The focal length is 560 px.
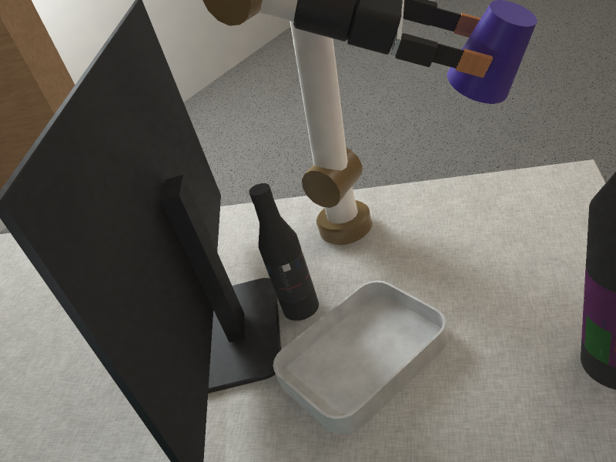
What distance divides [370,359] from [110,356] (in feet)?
1.326

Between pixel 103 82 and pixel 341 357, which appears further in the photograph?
pixel 341 357

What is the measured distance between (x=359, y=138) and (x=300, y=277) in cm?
193.6

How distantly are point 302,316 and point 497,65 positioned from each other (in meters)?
0.456

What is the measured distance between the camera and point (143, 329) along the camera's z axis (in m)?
0.553

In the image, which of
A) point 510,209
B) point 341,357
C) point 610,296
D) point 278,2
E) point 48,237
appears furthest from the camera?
point 510,209

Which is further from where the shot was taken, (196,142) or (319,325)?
(196,142)

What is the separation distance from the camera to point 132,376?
1.644ft

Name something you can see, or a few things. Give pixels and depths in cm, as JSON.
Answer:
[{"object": "monitor", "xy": [141, 241], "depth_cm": 60.8}, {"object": "tray", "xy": [360, 355], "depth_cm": 78.5}, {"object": "cup", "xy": [504, 47], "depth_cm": 65.3}, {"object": "bottle", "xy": [283, 258], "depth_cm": 80.3}]

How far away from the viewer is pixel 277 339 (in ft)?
2.755

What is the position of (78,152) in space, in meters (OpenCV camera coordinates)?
(-0.211, -0.072, 0.511)

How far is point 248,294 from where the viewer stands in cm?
94.2

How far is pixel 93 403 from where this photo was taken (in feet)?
2.767

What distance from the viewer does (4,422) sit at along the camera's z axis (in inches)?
33.76

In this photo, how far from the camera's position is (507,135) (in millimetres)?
2373

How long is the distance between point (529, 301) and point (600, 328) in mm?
178

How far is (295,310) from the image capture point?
863 millimetres

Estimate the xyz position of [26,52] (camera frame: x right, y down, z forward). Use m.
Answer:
(-0.945, -0.599, 1.865)
